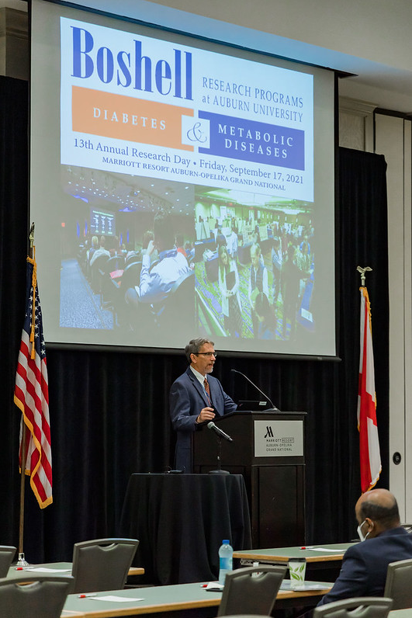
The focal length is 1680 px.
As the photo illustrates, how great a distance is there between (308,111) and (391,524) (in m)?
8.89

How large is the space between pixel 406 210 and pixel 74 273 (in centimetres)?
593

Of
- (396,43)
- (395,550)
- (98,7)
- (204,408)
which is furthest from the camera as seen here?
(396,43)

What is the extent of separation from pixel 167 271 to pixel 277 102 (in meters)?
2.27

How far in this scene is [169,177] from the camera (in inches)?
527

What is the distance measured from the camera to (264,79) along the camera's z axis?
14625mm

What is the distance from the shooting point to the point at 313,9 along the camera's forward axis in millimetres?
14370

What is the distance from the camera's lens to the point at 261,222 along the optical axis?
567 inches

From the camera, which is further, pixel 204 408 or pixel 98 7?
pixel 98 7

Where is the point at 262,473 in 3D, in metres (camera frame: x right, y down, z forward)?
(0.36, 1.05, 10.73)

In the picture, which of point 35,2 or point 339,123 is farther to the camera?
point 339,123

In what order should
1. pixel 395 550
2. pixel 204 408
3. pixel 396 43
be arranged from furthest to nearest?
pixel 396 43 > pixel 204 408 > pixel 395 550

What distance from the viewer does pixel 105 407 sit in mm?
13017

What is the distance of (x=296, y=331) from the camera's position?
1469cm

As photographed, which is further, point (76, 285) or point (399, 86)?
point (399, 86)

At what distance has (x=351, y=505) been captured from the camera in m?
15.9

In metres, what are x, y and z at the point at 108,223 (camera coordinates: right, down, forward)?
(-0.75, -0.65, 12.79)

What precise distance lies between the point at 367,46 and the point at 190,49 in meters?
1.93

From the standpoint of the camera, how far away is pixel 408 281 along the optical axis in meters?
17.4

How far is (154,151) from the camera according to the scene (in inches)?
520

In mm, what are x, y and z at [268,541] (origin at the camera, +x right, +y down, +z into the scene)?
(403, 1488, 10736)

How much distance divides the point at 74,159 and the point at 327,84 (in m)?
3.77

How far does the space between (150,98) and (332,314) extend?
3.03 metres
